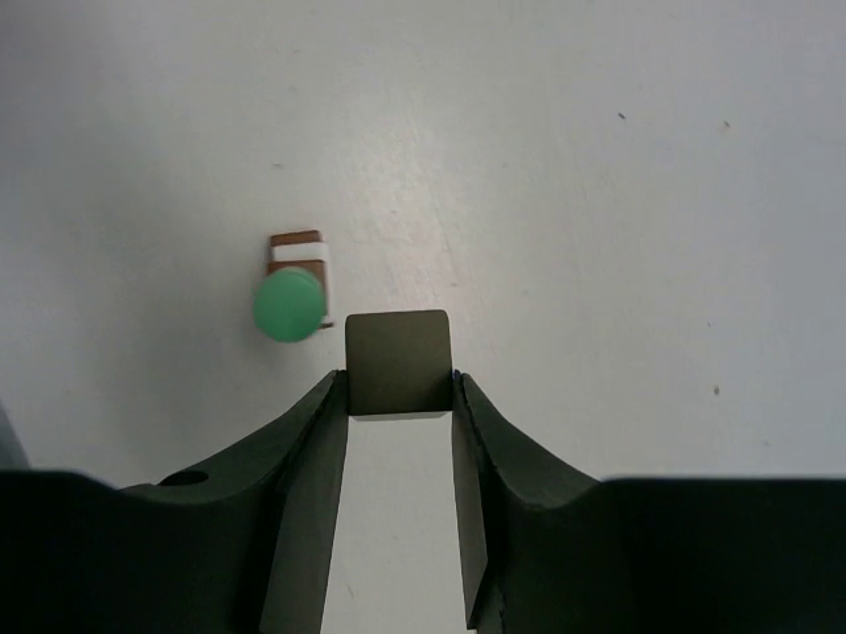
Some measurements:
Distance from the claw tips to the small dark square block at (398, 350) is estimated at 1 cm.
